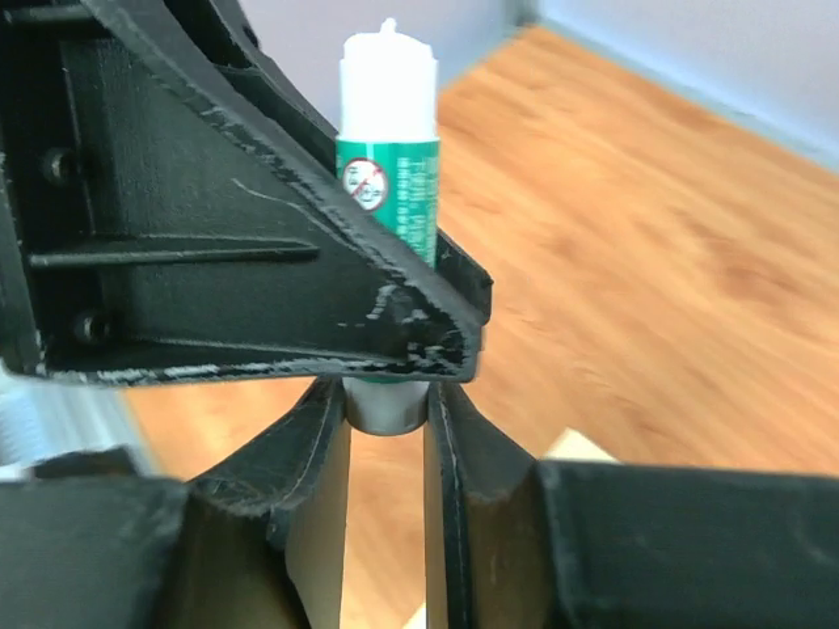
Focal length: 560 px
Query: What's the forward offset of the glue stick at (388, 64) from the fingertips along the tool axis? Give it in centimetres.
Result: 1.0 centimeters
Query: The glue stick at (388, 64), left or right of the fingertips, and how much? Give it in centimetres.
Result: 0.6 centimeters to the right
